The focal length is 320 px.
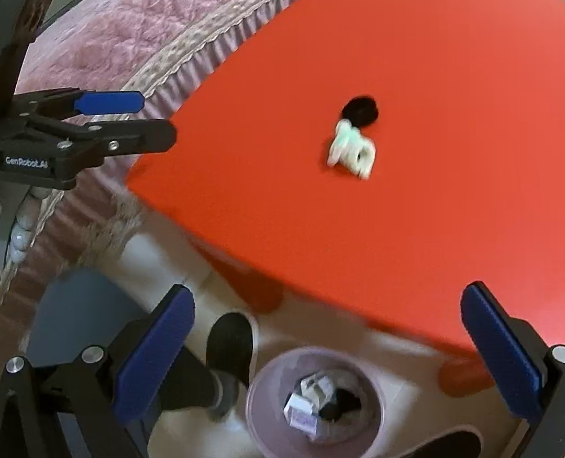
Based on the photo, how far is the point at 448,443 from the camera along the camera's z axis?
0.46 meters

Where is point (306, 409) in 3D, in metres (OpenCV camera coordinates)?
(0.035, 0.355, 0.562)

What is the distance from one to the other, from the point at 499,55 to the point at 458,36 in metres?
0.07

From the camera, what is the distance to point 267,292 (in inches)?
26.58

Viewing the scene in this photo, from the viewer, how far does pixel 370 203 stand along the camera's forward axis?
0.26 meters

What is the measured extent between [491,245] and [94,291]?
0.40 metres

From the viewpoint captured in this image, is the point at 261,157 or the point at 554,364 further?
the point at 261,157

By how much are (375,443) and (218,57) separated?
64.8cm

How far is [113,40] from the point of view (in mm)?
333

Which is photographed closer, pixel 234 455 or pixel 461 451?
pixel 461 451

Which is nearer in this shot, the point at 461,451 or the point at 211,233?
the point at 211,233

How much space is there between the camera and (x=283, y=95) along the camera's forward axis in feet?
1.17

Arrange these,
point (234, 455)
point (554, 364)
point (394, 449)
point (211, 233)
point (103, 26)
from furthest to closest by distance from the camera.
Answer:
point (234, 455), point (394, 449), point (103, 26), point (211, 233), point (554, 364)

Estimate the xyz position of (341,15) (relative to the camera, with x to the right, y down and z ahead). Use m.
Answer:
(0.086, -0.343, 0.432)

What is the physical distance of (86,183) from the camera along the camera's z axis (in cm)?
41.3

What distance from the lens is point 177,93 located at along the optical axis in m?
0.46

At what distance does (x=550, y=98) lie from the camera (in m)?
0.25

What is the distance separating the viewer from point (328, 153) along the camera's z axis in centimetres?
29.4

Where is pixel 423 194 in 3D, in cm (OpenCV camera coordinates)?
(11.5, -2.7, 24.5)

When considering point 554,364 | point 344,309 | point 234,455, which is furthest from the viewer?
point 234,455

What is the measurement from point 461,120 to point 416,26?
0.689 feet

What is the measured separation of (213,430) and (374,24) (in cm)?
86.0

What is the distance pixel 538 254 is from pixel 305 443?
1.753 feet
